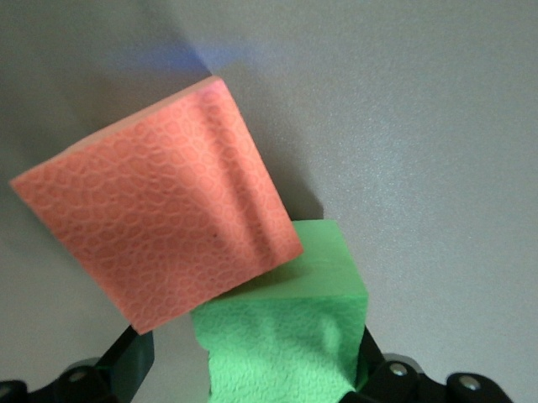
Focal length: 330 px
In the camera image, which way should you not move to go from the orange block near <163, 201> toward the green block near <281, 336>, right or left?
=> left
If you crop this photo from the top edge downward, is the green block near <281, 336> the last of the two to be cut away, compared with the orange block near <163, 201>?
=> yes
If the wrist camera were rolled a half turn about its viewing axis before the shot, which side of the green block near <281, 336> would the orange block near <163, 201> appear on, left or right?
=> right
